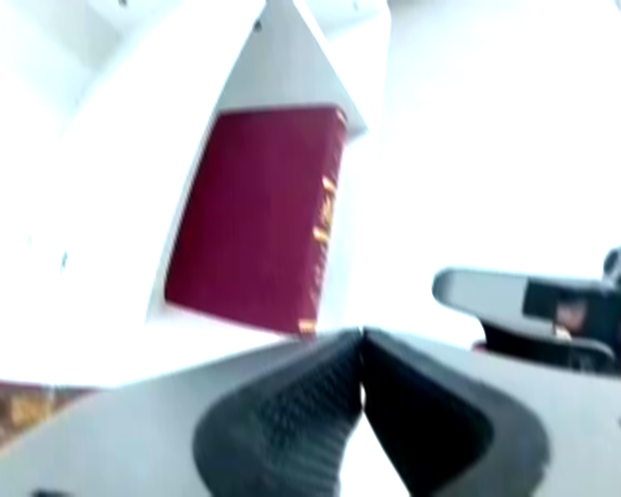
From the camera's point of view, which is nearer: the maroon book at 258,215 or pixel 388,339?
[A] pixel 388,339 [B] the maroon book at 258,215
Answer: A
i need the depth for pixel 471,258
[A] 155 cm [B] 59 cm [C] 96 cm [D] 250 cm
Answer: B
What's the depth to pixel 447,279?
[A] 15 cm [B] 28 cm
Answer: A
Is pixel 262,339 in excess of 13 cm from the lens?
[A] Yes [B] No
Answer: A
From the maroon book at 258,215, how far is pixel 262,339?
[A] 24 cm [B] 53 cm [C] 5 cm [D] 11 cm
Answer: D
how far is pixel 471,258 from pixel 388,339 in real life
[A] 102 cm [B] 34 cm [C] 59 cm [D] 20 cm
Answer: C
